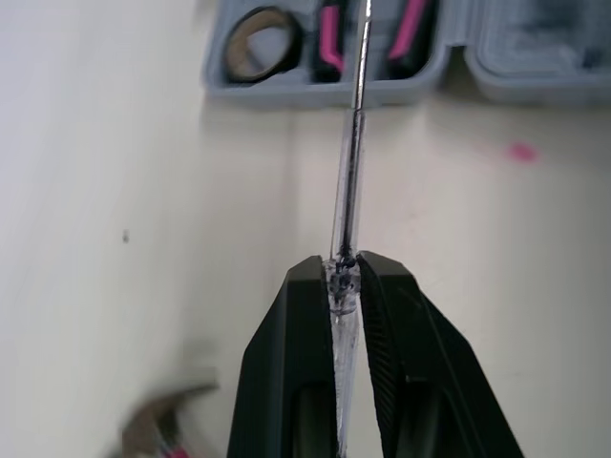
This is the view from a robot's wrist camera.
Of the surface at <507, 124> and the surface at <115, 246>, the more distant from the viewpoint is the surface at <115, 246>.
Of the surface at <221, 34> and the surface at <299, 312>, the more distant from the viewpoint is the surface at <221, 34>.
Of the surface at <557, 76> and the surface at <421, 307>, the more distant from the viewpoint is the surface at <557, 76>.
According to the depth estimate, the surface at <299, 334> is 6.6 cm from the camera.
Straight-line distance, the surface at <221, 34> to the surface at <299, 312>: 16.4 cm.
